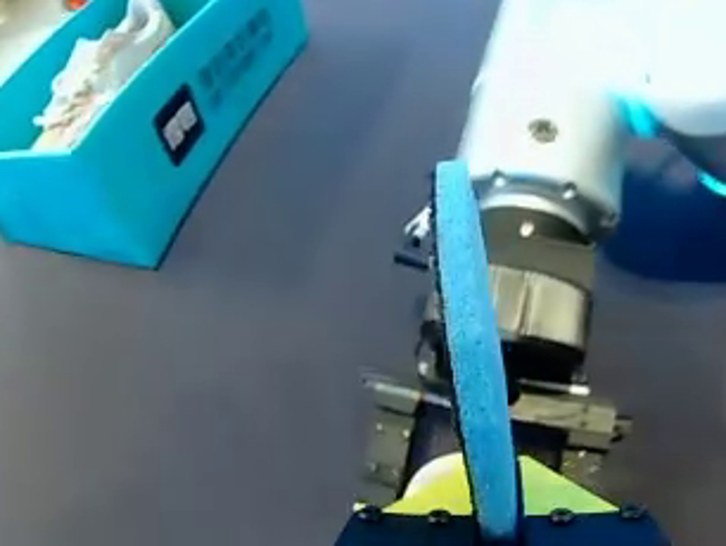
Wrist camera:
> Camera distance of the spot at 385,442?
241 mm
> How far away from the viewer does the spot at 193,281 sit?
405 mm
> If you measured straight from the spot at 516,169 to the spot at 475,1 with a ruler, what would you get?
504 mm
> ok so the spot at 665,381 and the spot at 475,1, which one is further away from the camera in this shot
the spot at 475,1
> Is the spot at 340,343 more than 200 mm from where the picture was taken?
yes
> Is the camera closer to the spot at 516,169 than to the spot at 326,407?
yes
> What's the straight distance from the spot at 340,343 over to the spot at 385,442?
115 mm
